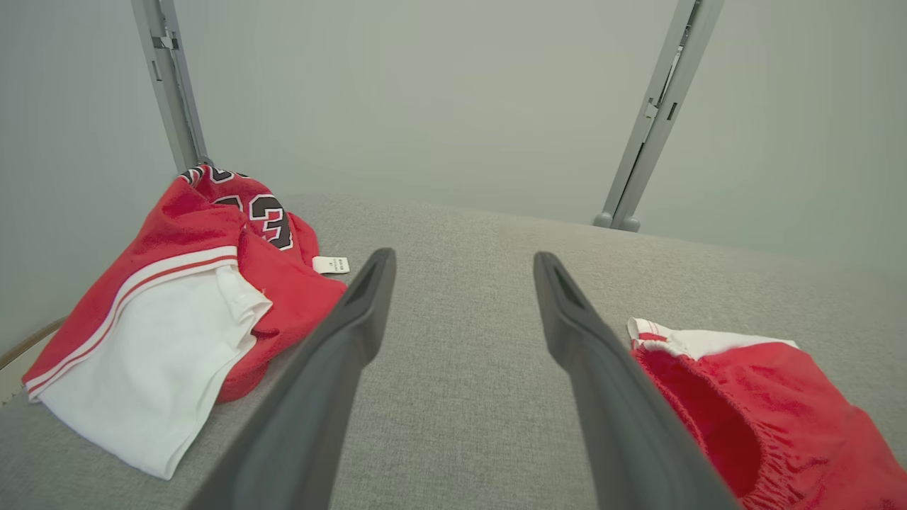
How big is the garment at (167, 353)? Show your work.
Physical span ≈ 22.2 cm
Opposite edges: (97, 443), (281, 207)
Span in pixels = sqrt((281 - 97)^2 + (443 - 207)^2) = 299 px
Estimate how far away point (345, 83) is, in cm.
71.4
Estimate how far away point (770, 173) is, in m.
0.720
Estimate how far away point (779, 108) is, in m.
0.653
